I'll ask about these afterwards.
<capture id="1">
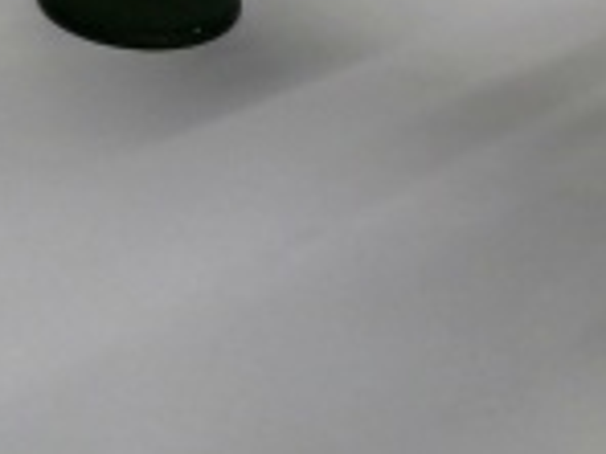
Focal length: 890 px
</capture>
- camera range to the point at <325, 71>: 13.5 inches
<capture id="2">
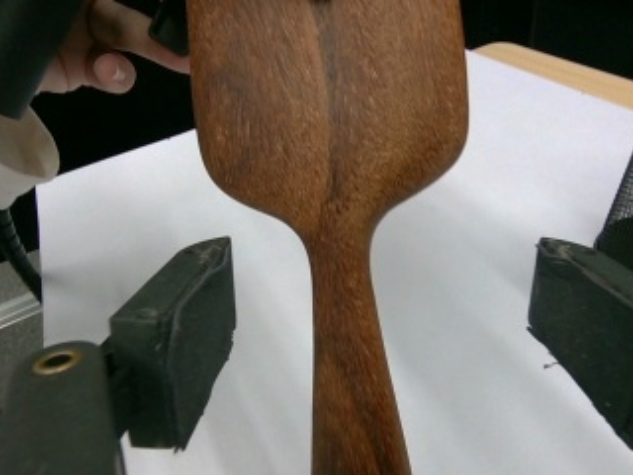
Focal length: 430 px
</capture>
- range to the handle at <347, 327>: 4.5 inches
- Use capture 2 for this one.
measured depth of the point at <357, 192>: 4.5 inches
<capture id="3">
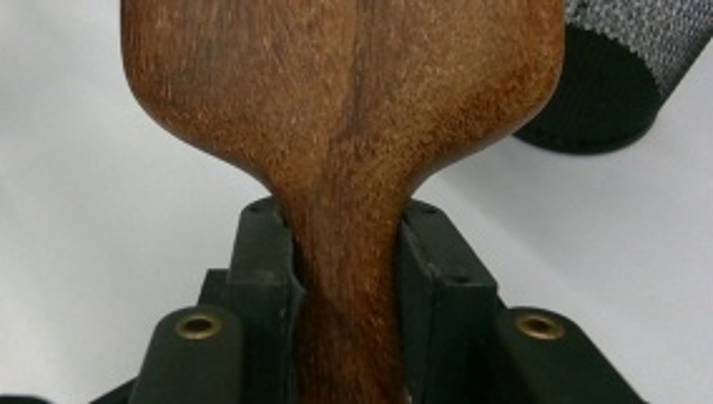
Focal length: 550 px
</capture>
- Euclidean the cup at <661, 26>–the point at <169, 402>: 8.1 inches
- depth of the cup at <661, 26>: 7.8 inches
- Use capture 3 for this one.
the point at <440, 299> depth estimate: 2.8 inches
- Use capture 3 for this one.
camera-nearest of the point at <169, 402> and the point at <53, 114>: The point at <169, 402>
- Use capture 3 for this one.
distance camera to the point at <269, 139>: 2.9 inches
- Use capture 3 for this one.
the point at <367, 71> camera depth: 2.9 inches
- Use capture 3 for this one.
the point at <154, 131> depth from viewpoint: 10.0 inches
